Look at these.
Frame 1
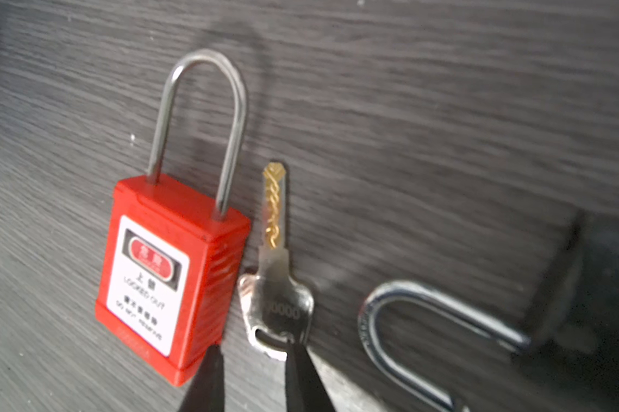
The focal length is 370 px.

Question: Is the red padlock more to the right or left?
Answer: Left.

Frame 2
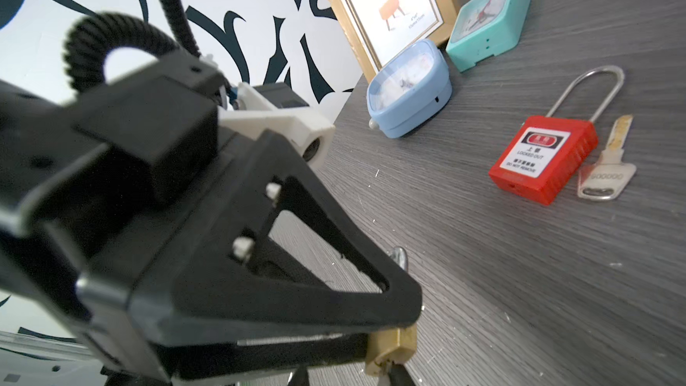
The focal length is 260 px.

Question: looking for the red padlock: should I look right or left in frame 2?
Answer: Right.

